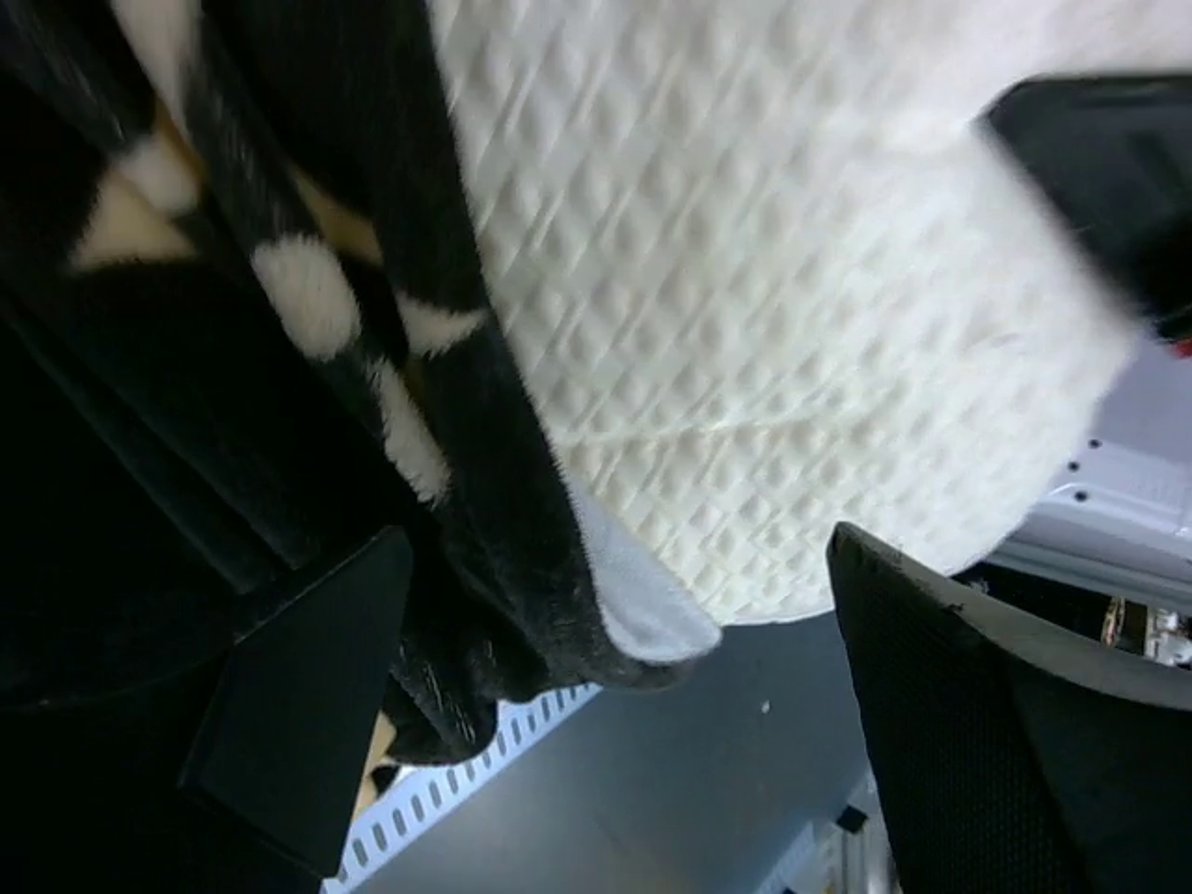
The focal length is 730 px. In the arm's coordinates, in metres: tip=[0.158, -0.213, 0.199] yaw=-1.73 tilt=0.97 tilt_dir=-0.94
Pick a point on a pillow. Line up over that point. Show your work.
Pillow: at (783, 336)
Spot straight below the gripper: (493, 500)
Offset right in the image ≈ 0.062 m
Offset up in the image ≈ 0.037 m
Image right, in the arm's axes = (cos(yaw), sin(yaw)) = (cos(-1.73), sin(-1.73)) = (-0.159, -0.987)
Image up, in the arm's axes = (-sin(yaw), cos(yaw)) = (0.987, -0.159)
Move = offset right * image right + offset up * image up = 0.062 * (-0.159, -0.987) + 0.037 * (0.987, -0.159) = (0.027, -0.067) m
New position = tip + move = (0.158, -0.213) + (0.027, -0.067) = (0.185, -0.280) m
Distance to move = sqrt(0.027^2 + (-0.067)^2) = 0.072 m
Lined up already (within 0.02 m)? 0.072 >= 0.02, so no
